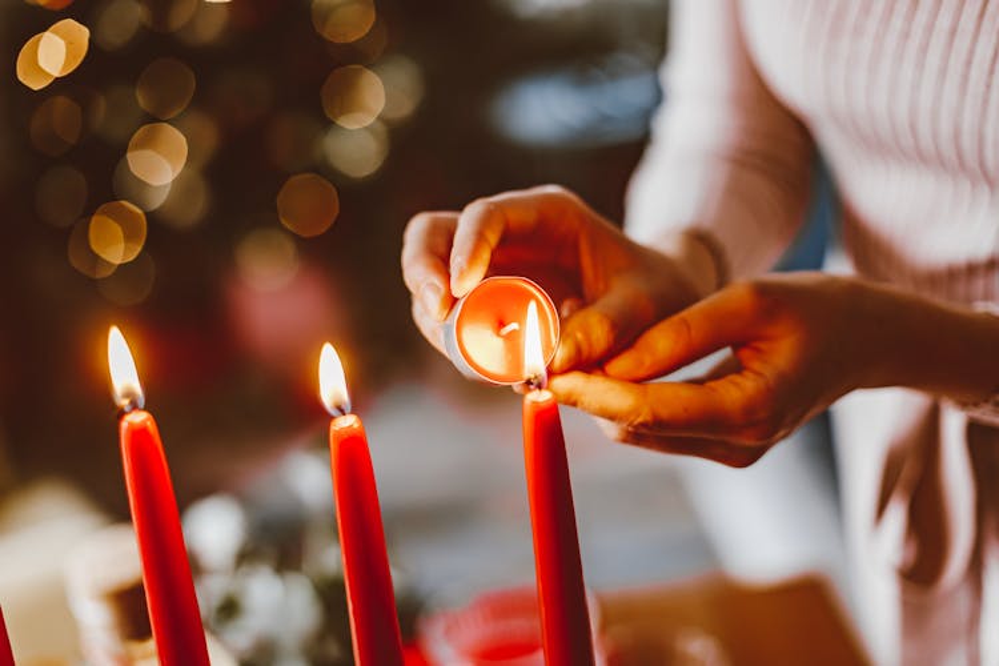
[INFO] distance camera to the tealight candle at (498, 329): 0.498 metres
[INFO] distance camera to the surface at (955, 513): 0.703 metres
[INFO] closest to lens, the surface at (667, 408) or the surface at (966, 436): the surface at (667, 408)
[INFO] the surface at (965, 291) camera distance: 0.684 metres
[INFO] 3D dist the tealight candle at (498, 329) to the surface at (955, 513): 0.315 metres
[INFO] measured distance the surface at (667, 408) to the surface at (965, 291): 0.243 metres
